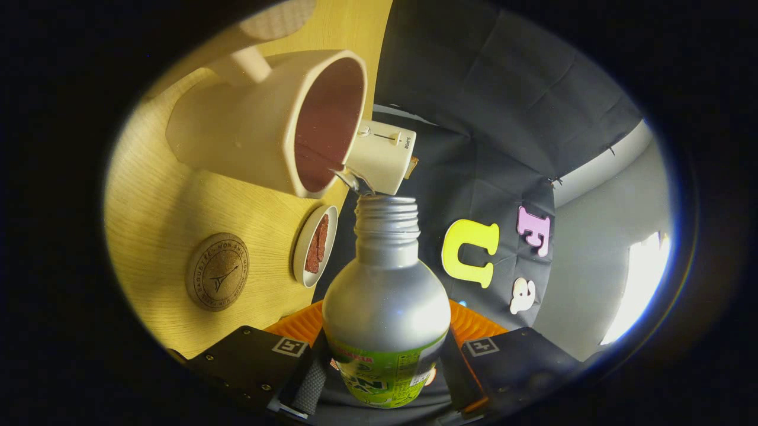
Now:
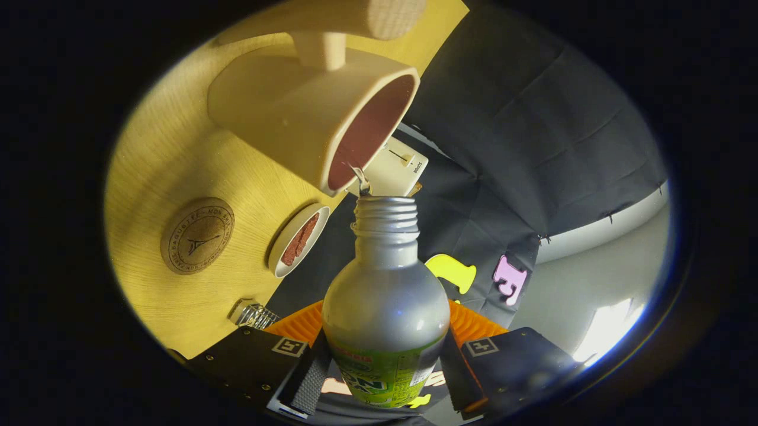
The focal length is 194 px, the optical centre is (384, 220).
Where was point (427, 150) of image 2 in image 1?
[412, 124]
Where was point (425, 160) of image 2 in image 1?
[413, 133]
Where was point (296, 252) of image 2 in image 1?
[318, 258]
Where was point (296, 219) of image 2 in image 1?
[307, 227]
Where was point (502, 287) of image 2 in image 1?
[529, 239]
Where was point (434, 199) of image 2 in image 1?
[436, 168]
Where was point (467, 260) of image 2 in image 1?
[487, 220]
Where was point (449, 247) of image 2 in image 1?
[465, 210]
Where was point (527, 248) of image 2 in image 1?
[542, 193]
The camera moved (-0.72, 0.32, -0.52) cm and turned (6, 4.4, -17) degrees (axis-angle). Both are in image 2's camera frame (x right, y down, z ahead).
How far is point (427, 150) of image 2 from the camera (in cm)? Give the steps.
Match in image 1: (412, 124)
Lens distortion: too large to triangulate
Depth ~ 90.6 cm
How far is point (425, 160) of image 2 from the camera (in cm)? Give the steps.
Match in image 1: (413, 133)
Lens distortion: too large to triangulate
Depth ~ 41.4 cm
